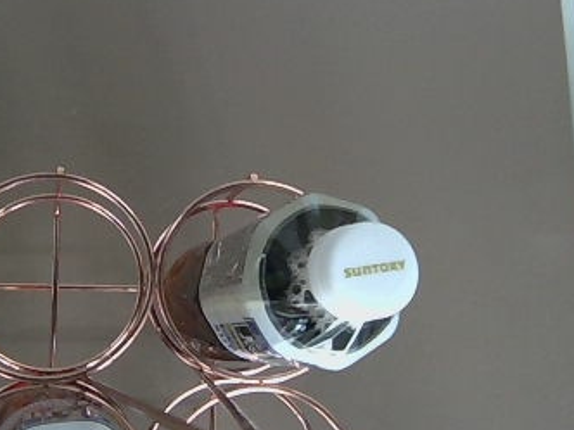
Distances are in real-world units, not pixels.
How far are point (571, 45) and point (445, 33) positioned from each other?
0.639 ft

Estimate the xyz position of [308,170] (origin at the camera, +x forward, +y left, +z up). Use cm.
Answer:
(51.0, -1.3, 2.8)

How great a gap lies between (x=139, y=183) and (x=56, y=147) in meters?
0.054

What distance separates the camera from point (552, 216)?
0.551 meters

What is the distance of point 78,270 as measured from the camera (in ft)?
1.519

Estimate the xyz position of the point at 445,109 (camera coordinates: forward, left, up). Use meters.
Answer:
(0.541, -0.103, 0.069)

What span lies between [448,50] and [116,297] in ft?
0.893

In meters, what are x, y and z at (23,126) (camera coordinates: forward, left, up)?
(0.463, 0.156, 0.052)

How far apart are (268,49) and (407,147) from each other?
0.110 meters

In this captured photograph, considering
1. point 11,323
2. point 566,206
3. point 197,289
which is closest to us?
point 197,289

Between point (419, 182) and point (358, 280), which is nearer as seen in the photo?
point (358, 280)

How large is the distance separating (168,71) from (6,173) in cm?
11.7

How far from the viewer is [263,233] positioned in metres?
0.320

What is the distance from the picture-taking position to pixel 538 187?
55.1 centimetres

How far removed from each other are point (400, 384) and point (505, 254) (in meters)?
0.110

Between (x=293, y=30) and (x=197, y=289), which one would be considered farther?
(x=293, y=30)

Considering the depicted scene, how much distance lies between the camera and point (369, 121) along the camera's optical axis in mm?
525

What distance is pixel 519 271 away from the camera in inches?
21.29

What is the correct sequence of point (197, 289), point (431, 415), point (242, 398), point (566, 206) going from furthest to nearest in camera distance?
point (566, 206) → point (431, 415) → point (242, 398) → point (197, 289)

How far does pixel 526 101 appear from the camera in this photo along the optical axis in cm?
55.7

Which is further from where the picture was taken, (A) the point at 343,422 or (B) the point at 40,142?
(A) the point at 343,422

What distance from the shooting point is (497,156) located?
0.546 meters

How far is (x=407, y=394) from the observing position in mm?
511
